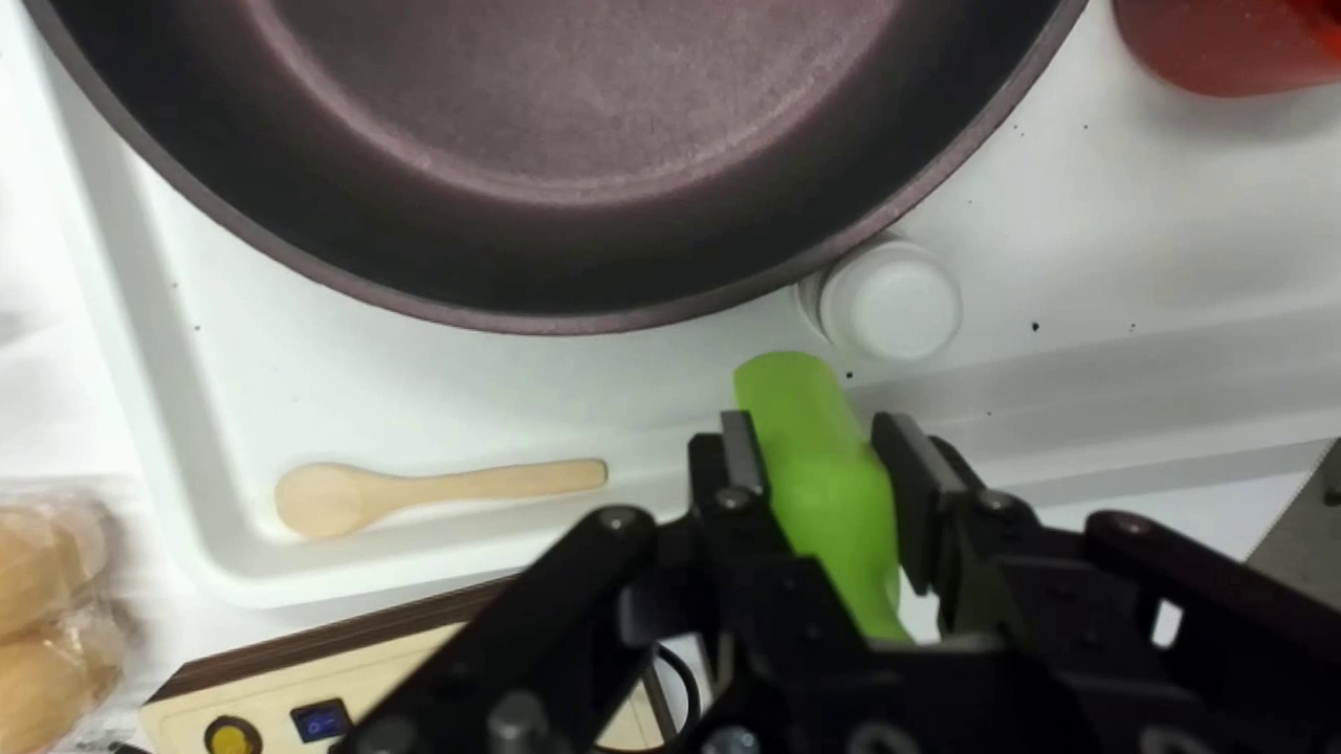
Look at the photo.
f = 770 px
The direct distance between the small white-capped container at x=895, y=303 and the tray at x=157, y=439 works out to 25.7 cm.
The direct distance between the bottle at x=823, y=462 and the wooden spoon at x=334, y=501 works out to 21.5 cm.
The tray at x=157, y=439 appears at a camera distance of 27.6 cm.
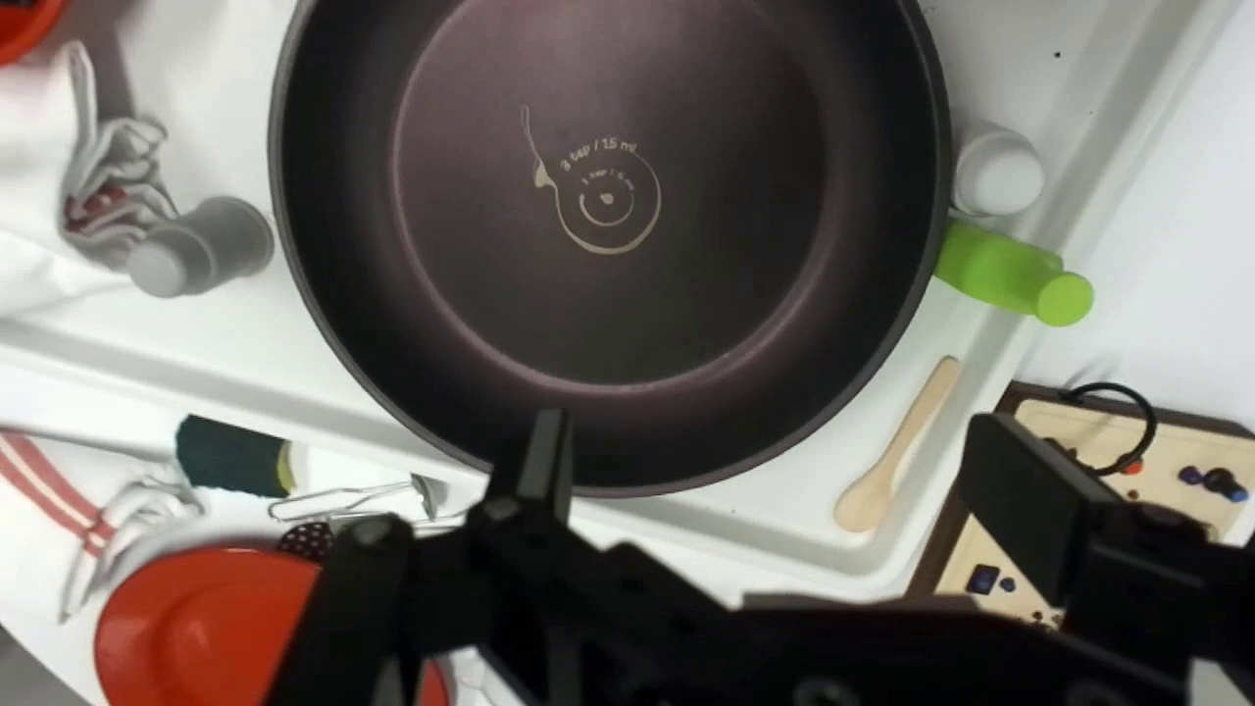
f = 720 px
The direct distance between the small white-capped container at x=999, y=177 and the green bottle at x=1006, y=274 works out to 4.3 cm.
The green bottle at x=1006, y=274 appears at a camera distance of 29.9 cm.
